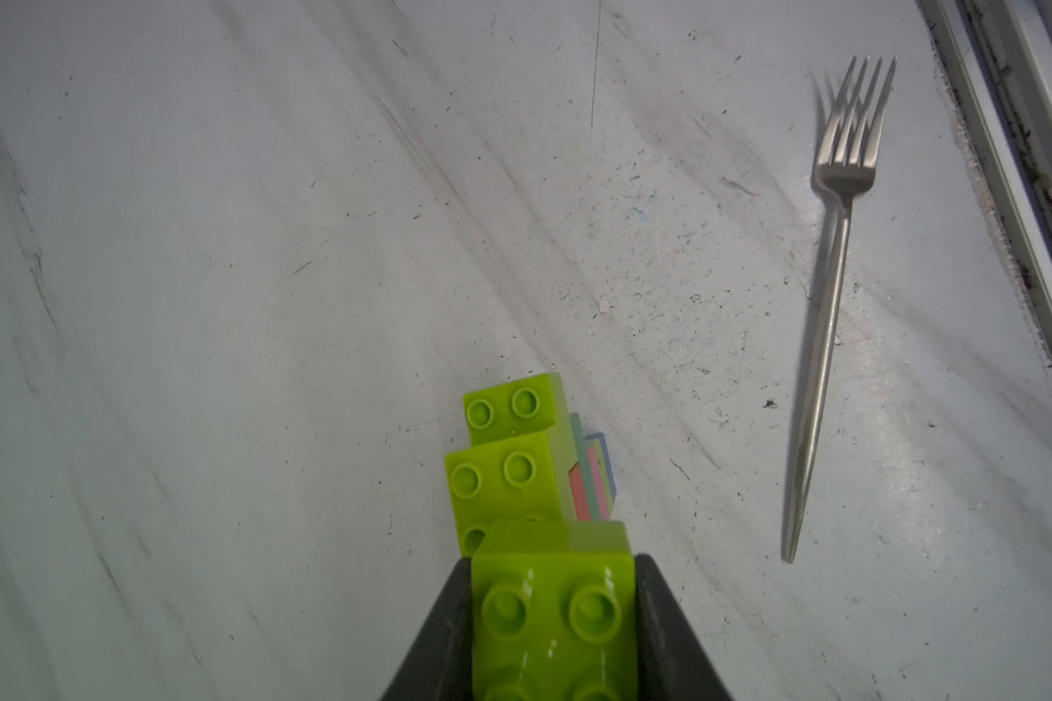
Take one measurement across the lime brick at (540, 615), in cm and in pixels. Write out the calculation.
Real size: about 2.9 cm
Edges: (473, 616), (634, 614)
Apparent size = sqrt((634 - 473)^2 + (616 - 614)^2) = 161 px
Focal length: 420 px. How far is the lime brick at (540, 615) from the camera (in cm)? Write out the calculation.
Depth = focal length * real size / apparent size = 420 * 2.9 / 161 = 7.6 cm
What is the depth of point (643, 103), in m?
0.230
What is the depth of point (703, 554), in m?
0.209
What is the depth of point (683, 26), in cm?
22.8
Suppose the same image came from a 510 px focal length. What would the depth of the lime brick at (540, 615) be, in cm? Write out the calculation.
Depth = focal length * real size / apparent size = 510 * 2.9 / 161 = 9.2 cm
